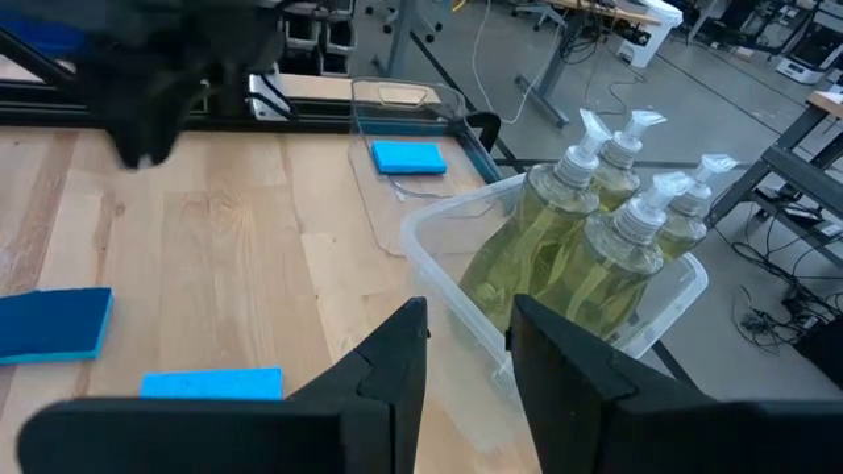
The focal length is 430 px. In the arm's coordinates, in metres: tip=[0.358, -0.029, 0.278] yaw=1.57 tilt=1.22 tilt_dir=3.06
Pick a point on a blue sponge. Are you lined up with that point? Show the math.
Blue sponge: pixel (54, 321)
Going straight down, the gripper lands: below the picture
Gap right in the picture ≈ -0.263 m
Gap up in the picture ≈ 0.143 m
Picture right, in the arm's axes = (cos(yaw), sin(yaw)) = (cos(1.57), sin(1.57)) = (0.001, 1.000)
Picture up, in the arm's axes = (-sin(yaw), cos(yaw)) = (-1.000, 0.001)
Move = gap right · picture right + gap up · picture up = -0.263 · (0.001, 1.000) + 0.143 · (-1.000, 0.001) = (-0.143, -0.263) m
Goal = tip + move = (0.358, -0.029) + (-0.143, -0.263) = (0.215, -0.292) m
Length of the move = √((-0.143)² + (-0.263)²) = 0.299 m
Lined up (within 0.02 m)? 0.299 ≥ 0.02, so no
